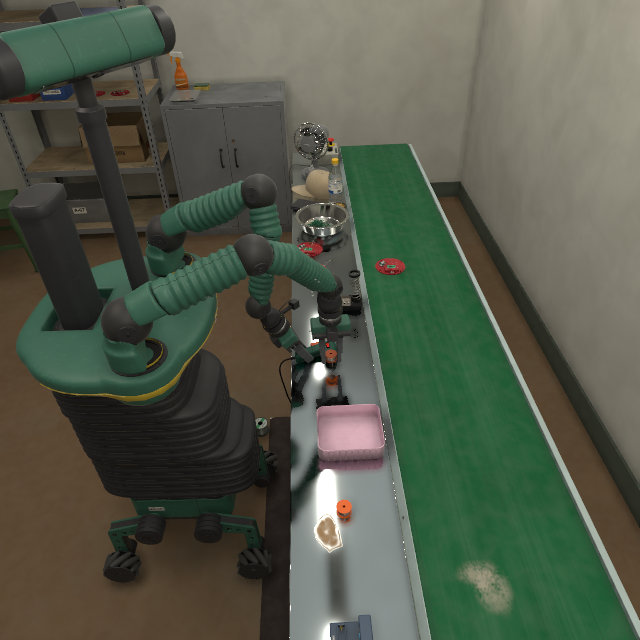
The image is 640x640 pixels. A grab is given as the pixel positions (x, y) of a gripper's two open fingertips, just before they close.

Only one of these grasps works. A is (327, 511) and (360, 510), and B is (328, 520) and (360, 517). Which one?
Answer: A

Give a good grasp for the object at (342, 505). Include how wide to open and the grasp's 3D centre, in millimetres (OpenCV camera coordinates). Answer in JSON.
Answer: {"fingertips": [[332, 510], [355, 511]], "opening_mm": 54, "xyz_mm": [56, 447, 1241]}

